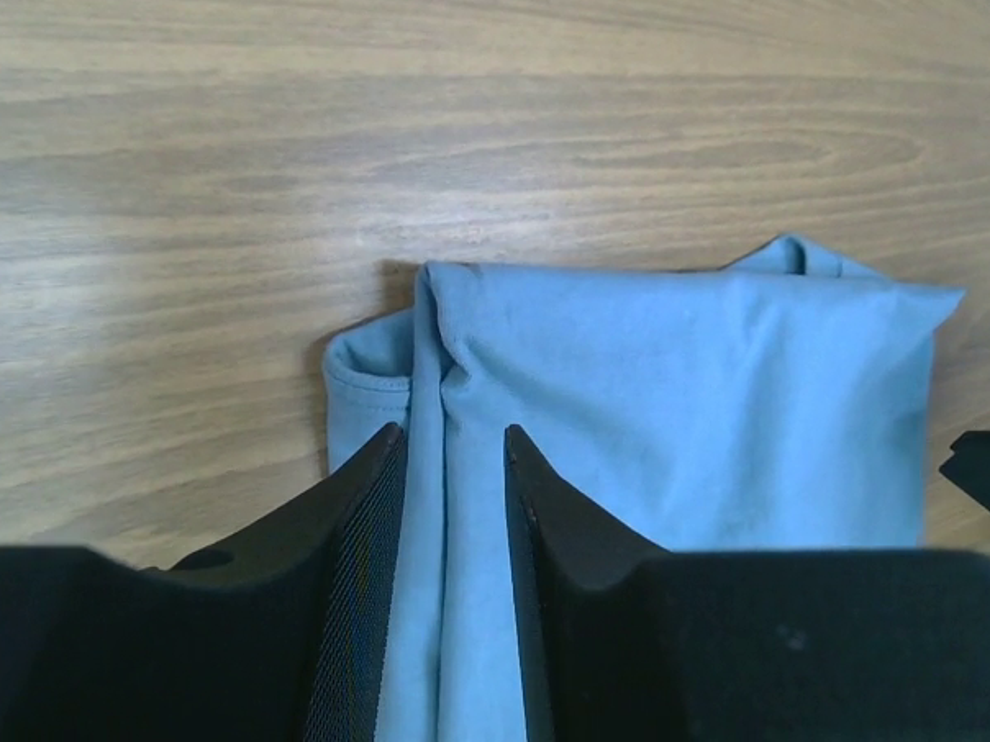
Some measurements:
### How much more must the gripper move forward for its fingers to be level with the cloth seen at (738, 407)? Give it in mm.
62 millimeters in the pointing direction.

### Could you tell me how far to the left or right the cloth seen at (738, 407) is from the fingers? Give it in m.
From here, 0.11 meters to the right.

